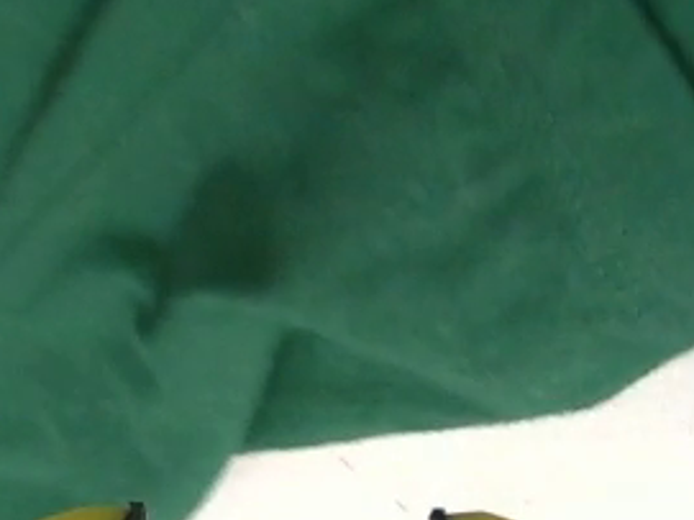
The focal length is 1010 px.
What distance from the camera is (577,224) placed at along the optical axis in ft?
0.502

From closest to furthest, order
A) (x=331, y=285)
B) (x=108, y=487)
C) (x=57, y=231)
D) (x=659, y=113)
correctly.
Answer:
(x=659, y=113)
(x=331, y=285)
(x=57, y=231)
(x=108, y=487)

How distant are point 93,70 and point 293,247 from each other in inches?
1.83

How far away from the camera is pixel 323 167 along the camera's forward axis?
16.5 cm

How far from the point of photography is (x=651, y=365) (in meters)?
0.165

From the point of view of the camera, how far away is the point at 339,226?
6.58 inches

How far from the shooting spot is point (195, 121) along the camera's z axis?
6.70 inches

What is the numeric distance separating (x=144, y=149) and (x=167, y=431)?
0.273 ft

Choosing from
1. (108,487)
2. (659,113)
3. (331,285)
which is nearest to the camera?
(659,113)

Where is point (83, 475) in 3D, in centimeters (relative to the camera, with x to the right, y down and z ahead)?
(-7.2, 5.9, 27.5)

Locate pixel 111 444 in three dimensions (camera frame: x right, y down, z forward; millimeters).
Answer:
(-60, 47, 257)

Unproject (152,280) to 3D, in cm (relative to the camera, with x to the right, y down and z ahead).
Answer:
(-3.9, 0.4, 19.8)

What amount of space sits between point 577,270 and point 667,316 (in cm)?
1.5

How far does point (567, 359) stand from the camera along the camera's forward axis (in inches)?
6.54

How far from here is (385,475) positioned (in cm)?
22.5

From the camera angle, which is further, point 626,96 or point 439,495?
point 439,495

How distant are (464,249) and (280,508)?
0.117m

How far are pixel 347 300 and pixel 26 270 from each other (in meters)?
0.085

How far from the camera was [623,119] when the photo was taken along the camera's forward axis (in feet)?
0.454

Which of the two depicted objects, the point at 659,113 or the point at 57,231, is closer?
the point at 659,113

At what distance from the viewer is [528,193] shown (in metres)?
0.153

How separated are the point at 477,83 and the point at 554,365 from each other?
50mm
